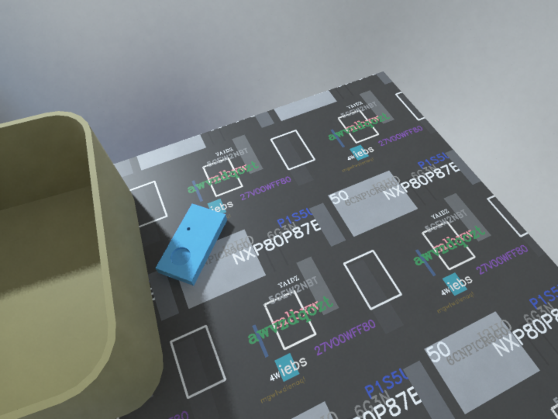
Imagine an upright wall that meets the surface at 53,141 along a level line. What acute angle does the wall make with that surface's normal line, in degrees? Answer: 90°.
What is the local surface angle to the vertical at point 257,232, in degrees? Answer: 90°.
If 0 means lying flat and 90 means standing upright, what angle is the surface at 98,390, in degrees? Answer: 90°.
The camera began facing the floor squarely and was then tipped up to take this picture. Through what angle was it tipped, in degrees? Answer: 31°.
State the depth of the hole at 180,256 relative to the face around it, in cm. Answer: 0.5 cm.
